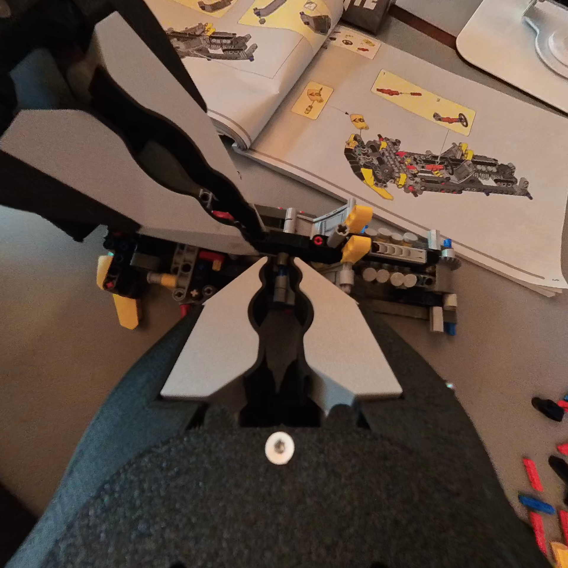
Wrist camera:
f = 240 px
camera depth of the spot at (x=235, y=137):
7.2 inches
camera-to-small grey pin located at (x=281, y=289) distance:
5.5 inches
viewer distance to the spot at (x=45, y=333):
5.8 inches
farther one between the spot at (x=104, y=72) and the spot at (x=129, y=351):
The spot at (x=129, y=351)
